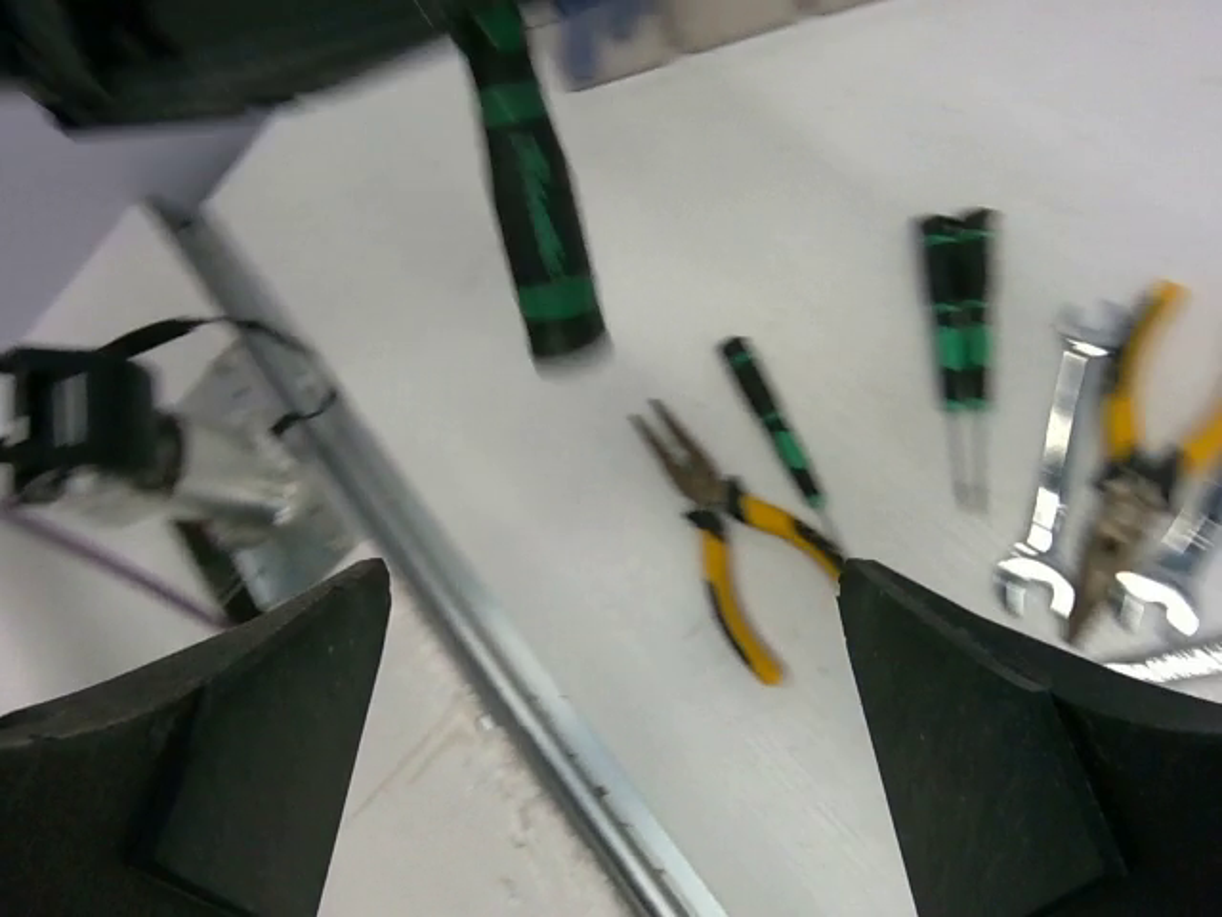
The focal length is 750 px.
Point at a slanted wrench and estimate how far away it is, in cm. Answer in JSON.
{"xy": [1033, 564], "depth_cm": 33.4}
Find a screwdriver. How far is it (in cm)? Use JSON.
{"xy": [739, 358], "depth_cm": 39.5}
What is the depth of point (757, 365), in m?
0.39
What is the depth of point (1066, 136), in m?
0.36
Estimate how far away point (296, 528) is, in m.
0.49
